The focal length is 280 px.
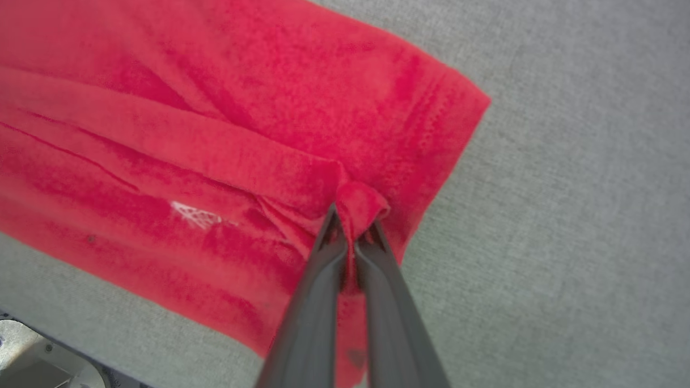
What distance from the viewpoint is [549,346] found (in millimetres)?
117

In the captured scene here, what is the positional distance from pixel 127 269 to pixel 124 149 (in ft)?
0.154

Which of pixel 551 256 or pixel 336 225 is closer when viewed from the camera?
pixel 336 225

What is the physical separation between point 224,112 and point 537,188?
13.1 cm

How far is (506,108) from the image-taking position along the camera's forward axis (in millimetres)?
115

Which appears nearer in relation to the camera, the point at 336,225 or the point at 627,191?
the point at 336,225

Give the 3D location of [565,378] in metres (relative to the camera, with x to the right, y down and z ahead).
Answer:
(0.099, 0.082, 0.118)

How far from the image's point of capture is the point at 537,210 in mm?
116

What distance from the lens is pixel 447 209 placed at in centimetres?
11.3

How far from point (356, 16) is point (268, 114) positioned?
0.054 metres

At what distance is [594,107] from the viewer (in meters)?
0.119

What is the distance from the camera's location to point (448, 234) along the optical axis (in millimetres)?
114

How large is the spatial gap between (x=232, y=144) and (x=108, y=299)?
8.6 centimetres

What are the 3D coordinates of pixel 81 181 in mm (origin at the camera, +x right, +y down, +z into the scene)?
(-102, -5, 104)

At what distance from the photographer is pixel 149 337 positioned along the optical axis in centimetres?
11.6

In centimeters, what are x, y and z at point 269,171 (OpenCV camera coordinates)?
(-2.7, -0.8, 10.0)

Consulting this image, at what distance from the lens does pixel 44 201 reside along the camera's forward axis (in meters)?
0.101

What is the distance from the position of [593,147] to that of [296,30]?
136 millimetres

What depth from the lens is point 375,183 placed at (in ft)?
0.350

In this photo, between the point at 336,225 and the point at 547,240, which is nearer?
the point at 336,225

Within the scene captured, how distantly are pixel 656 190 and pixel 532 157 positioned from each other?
0.066m
